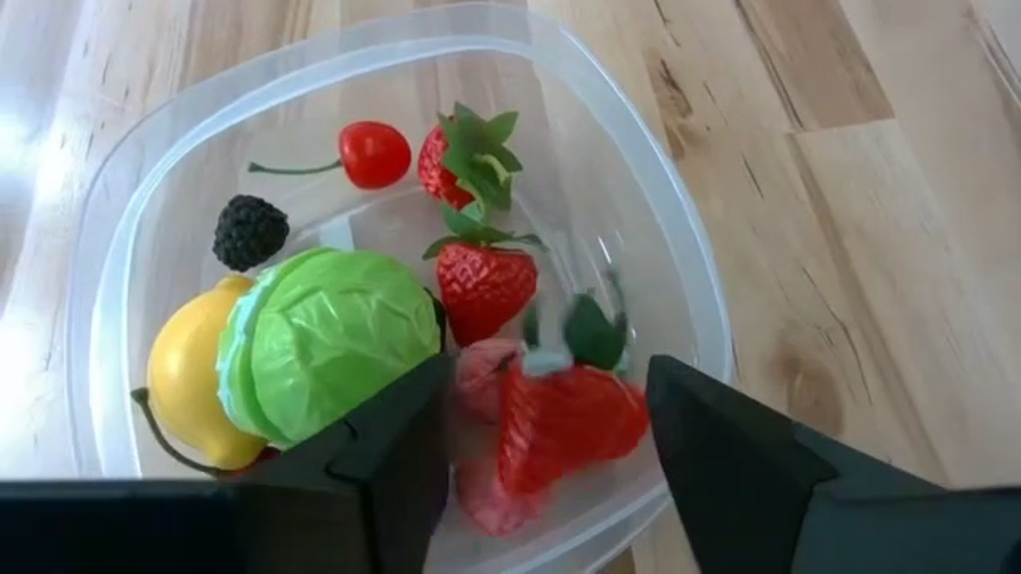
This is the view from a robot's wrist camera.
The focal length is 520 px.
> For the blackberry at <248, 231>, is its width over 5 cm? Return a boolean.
False
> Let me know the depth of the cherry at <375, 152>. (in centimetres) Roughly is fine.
Maybe 18 cm.
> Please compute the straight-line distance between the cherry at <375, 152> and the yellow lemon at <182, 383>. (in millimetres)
About 95 mm apart.
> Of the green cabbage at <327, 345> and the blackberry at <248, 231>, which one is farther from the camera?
The blackberry is the more distant one.
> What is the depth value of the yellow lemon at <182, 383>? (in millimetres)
It's roughly 137 mm from the lens.
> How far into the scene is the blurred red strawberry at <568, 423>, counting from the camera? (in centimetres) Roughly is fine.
That's 13 cm.
